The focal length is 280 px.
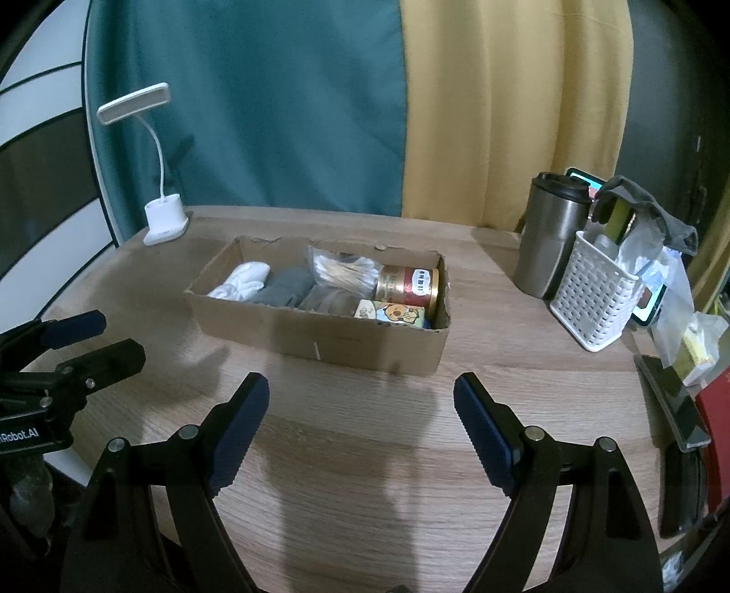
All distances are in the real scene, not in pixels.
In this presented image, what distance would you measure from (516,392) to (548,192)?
0.230m

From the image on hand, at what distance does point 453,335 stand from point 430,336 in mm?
98

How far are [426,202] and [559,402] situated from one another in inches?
16.60

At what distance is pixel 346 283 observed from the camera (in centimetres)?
29.0

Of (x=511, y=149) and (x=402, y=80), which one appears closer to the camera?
(x=402, y=80)

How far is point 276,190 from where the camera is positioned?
22.21 inches

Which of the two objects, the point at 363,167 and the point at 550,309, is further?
the point at 363,167

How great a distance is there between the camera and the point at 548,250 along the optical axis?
299 millimetres

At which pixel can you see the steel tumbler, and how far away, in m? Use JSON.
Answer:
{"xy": [550, 237], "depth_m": 0.288}

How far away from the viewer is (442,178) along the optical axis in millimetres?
469

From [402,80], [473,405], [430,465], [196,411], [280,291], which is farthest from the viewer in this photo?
[402,80]

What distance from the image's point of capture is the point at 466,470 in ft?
0.599

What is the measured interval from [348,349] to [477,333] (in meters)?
0.153

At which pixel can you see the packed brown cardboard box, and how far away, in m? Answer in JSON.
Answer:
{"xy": [319, 337], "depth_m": 0.238}

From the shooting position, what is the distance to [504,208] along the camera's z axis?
0.491 meters

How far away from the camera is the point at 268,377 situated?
25.7cm

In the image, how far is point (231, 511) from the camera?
0.153 m

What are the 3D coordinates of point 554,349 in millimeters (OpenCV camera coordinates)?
(228, 58, 272)

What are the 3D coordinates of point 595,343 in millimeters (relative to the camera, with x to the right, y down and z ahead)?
(282, 53, 250)
